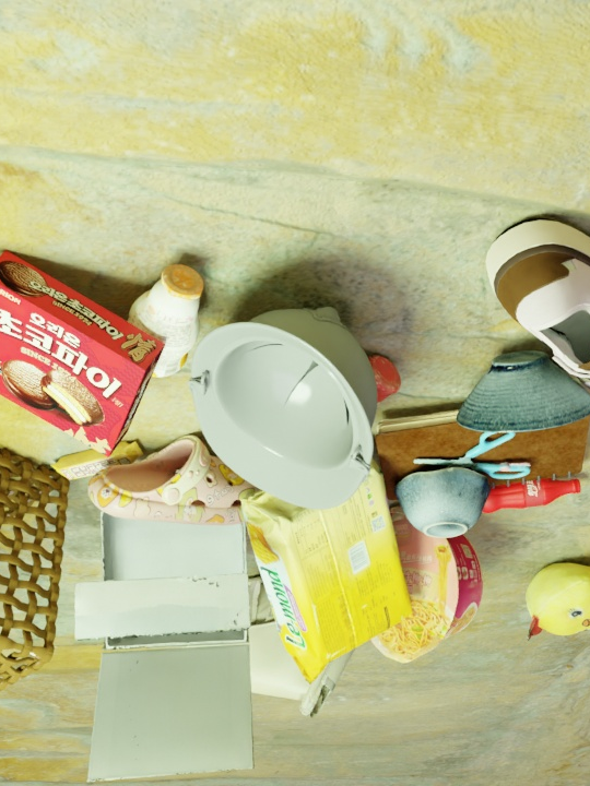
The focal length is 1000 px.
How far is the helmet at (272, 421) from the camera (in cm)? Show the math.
Edge pixels: (302, 309), (304, 508)
True size ≈ 18.4 cm
Size in the image = √((304 − 302)² + (508 − 309)²) = 199 px
Distance from the camera = focal length × true size / size in the image = 1000 × 18.4 / 199 = 92.5 cm
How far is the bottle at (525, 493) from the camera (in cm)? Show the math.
Edge pixels: (485, 499), (581, 486)
True size ≈ 11.4 cm
Size in the image = √((581 − 485)² + (499 − 486)²) = 97 px
Distance from the camera = focal length × true size / size in the image = 1000 × 11.4 / 97 = 117.5 cm
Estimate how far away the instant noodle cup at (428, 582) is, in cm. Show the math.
Edge pixels: (399, 508), (378, 650)
True size ≈ 17.5 cm
Size in the image = √((399 − 378)² + (650 − 508)²) = 144 px
Distance from the camera = focal length × true size / size in the image = 1000 × 17.5 / 144 = 121.5 cm
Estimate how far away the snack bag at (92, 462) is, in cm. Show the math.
Edge pixels: (54, 469), (143, 448)
True size ≈ 9.7 cm
Size in the image = √((143 − 54)² + (469 − 448)²) = 91 px
Distance from the camera = focal length × true size / size in the image = 1000 × 9.7 / 91 = 106.6 cm
